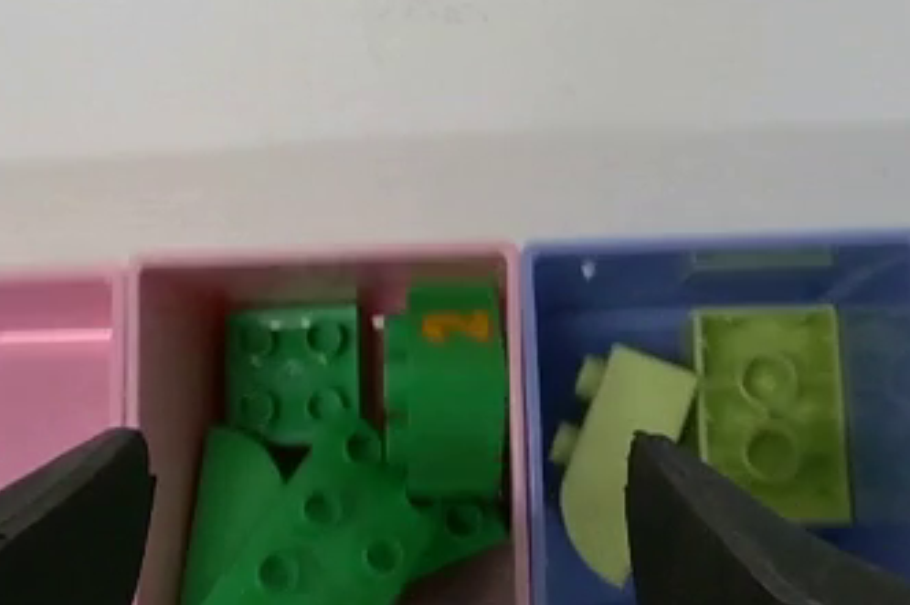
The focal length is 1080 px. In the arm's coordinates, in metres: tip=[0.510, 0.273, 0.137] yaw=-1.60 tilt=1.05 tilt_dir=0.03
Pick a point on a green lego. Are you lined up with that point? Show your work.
Green lego: at (768, 359)
Where the gripper would land if lowered straight down: (435, 480)
Offset right in the image: about 0.072 m
Offset up in the image: about 0.027 m
Image right, in the arm's axes = (cos(yaw), sin(yaw)) = (cos(-1.60), sin(-1.60)) = (-0.029, -1.000)
Image up, in the arm's axes = (-sin(yaw), cos(yaw)) = (1.000, -0.029)
Move = offset right * image right + offset up * image up = 0.072 * (-0.029, -1.000) + 0.027 * (1.000, -0.029) = (0.025, -0.073) m
Goal = tip + move = (0.510, 0.273) + (0.025, -0.073) = (0.535, 0.200) m
Length of the move = sqrt(0.025^2 + (-0.073)^2) = 0.077 m
Lined up (within 0.02 m)? 0.077 >= 0.02, so no
